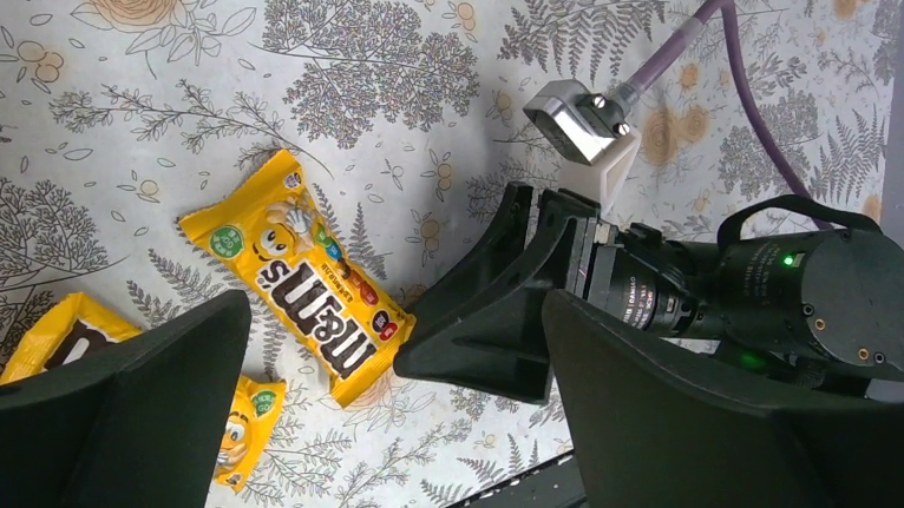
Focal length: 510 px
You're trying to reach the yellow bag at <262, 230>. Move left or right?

left

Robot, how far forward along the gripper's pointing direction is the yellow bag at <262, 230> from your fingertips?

about 77 millimetres

